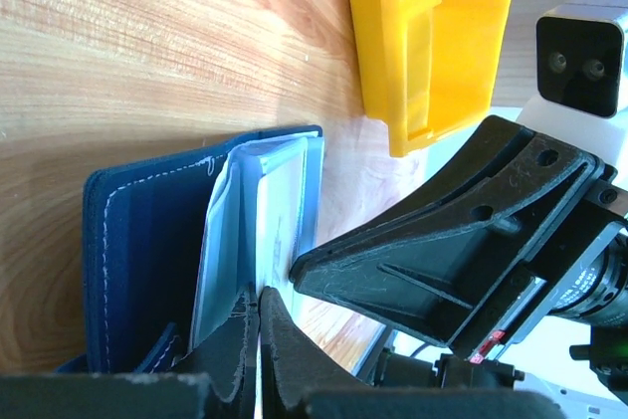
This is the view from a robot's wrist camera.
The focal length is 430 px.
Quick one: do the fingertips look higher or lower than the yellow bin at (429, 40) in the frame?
lower
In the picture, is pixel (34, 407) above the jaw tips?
no
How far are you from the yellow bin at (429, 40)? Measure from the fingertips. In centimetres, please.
17.1 cm
